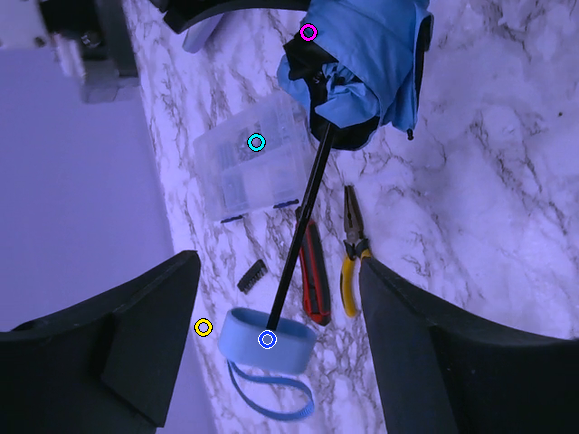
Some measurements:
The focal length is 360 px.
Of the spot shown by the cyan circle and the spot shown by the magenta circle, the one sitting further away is the spot shown by the cyan circle.
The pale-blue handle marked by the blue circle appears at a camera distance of 20.0 cm.
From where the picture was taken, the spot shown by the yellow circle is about 69.9 cm away.
